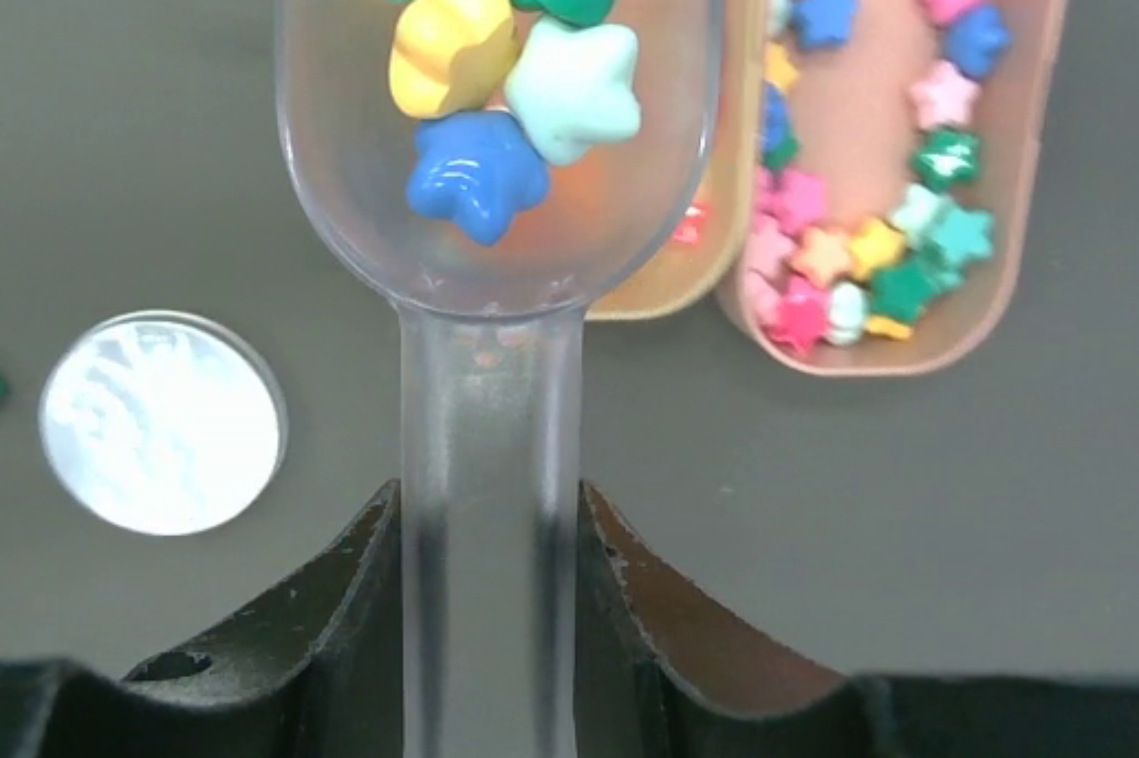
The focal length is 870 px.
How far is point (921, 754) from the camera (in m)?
0.032
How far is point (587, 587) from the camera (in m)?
0.105
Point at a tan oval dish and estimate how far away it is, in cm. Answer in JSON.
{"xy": [851, 111], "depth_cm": 31.9}
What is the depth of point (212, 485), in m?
0.327
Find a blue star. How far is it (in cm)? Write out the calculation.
Position in the image: (479, 177)
Edges: (424, 214), (521, 127)
Apparent size = sqrt((521 - 424)^2 + (214 - 127)^2) = 130 px
Actual size ≈ 1.6 cm
Distance from the camera = focal length * actual size / apparent size = 870 * 1.6 / 130 = 10.7 cm
